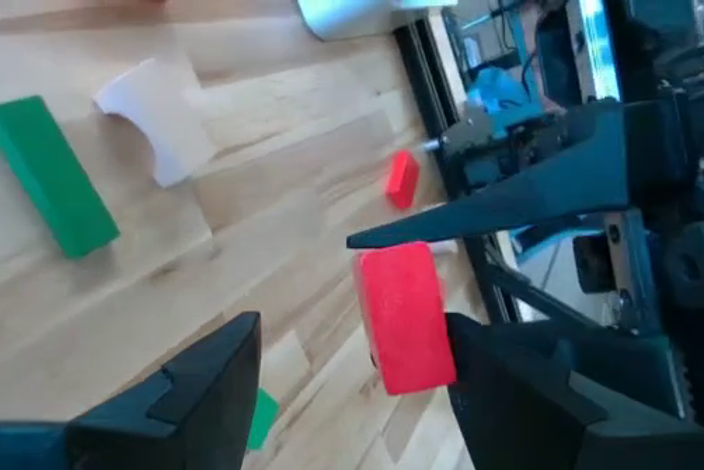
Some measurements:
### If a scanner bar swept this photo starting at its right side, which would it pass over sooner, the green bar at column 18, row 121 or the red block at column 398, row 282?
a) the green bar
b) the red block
b

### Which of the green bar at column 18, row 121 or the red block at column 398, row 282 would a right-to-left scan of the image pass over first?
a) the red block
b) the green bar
a

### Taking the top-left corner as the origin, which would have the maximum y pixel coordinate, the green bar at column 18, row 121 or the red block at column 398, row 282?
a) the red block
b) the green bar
a

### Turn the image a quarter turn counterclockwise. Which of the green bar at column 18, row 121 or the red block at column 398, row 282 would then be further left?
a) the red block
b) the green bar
b

